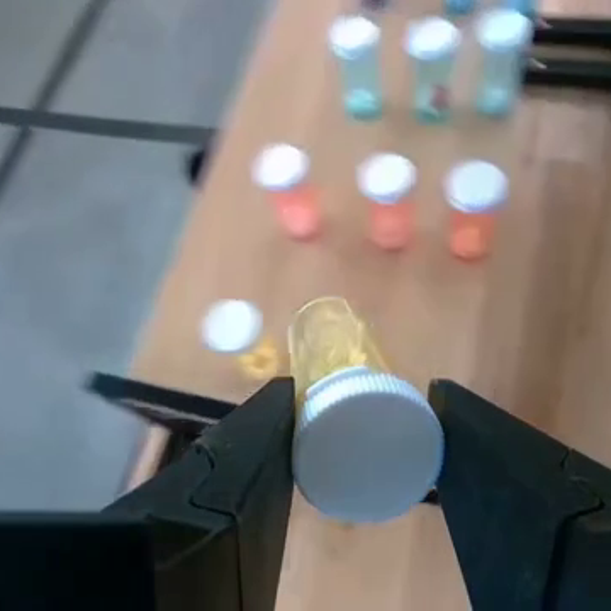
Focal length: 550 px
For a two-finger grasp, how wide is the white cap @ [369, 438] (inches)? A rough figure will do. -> 1 in
